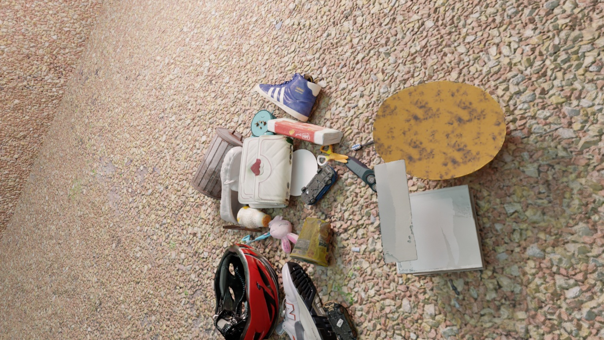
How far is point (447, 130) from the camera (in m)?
0.850
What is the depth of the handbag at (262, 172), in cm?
122.4
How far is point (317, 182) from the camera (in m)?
1.127
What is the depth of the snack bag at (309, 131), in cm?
120.9
